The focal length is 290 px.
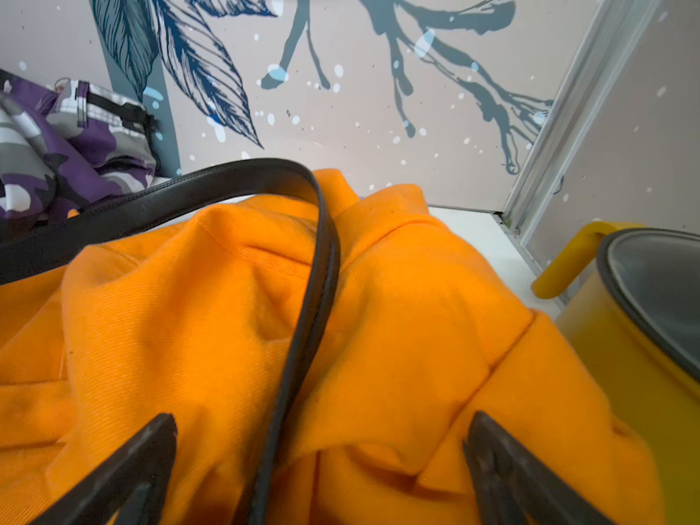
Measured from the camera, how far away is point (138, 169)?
396mm

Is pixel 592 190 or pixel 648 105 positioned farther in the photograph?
pixel 592 190

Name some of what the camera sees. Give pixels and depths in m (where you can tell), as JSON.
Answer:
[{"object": "black belt", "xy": [319, 290]}, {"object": "orange trousers", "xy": [159, 327], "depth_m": 0.121}]

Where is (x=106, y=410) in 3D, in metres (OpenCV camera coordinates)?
(-0.088, 0.050, 0.098)

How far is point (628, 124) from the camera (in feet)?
1.178

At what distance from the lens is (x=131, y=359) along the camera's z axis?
108mm

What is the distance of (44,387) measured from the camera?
0.545ft

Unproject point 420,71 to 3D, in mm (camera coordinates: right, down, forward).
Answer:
(94, -247, 417)

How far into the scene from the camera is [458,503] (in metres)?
0.096

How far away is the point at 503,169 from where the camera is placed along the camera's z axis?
495 mm

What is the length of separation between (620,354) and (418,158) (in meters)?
0.386

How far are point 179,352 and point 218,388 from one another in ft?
0.080

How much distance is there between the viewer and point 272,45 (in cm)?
39.5

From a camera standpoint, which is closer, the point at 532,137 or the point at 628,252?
the point at 628,252

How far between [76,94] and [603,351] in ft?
1.943

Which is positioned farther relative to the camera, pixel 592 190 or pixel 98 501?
pixel 592 190

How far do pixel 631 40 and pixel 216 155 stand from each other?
554 millimetres

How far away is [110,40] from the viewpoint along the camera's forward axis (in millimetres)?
380
